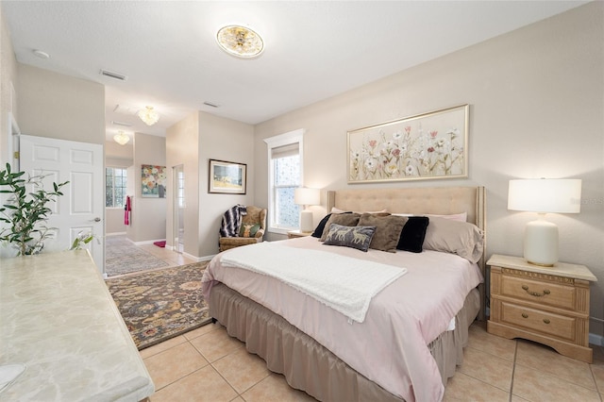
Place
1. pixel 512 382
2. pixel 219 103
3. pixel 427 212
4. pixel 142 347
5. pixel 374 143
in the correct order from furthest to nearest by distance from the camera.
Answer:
pixel 219 103, pixel 374 143, pixel 427 212, pixel 142 347, pixel 512 382

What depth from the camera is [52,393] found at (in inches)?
18.6

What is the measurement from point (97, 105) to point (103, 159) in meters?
0.79

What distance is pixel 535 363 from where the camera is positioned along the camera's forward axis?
181cm

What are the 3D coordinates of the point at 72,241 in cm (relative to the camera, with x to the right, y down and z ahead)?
(-314, 55, 336)

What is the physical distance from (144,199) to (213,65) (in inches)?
190

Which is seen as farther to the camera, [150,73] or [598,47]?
[150,73]

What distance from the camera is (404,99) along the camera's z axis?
123 inches

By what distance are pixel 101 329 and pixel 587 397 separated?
8.55 feet

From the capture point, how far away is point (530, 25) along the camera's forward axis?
2320 mm

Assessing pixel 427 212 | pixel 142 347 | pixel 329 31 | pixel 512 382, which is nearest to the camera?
pixel 512 382

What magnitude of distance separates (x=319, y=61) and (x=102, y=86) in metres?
3.19

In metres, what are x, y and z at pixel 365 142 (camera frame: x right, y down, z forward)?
(0.90, -0.84, 3.48)

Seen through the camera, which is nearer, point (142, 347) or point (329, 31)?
point (142, 347)

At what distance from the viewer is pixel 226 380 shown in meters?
1.67

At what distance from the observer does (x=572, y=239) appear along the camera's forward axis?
7.02ft

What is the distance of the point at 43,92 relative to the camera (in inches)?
125

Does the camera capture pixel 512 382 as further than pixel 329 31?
No

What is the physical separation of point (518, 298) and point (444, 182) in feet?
4.27

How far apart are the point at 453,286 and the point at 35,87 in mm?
5065

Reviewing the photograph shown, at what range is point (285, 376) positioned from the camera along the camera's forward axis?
5.34 feet

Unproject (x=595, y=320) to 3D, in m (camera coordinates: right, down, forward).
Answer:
(2.44, 1.00, 2.04)

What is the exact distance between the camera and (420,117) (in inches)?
117
